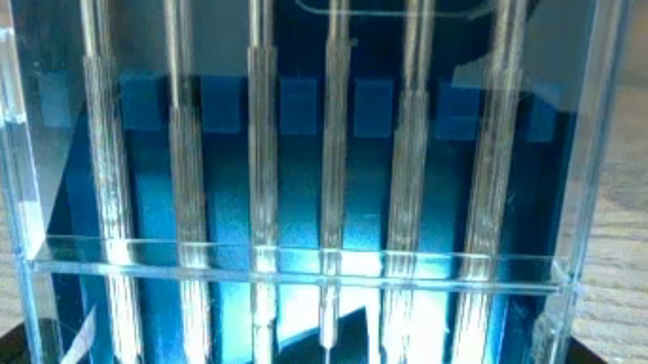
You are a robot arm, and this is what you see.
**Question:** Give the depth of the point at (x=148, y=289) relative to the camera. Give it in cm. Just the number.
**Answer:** 7.5

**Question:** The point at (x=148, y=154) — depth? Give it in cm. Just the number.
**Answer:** 7.0

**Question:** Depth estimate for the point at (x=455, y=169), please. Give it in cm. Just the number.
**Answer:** 7.0

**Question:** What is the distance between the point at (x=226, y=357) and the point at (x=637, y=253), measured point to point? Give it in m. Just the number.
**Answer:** 0.086

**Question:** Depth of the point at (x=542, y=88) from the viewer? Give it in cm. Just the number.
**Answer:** 6.7

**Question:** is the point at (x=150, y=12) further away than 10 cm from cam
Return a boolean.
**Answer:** false

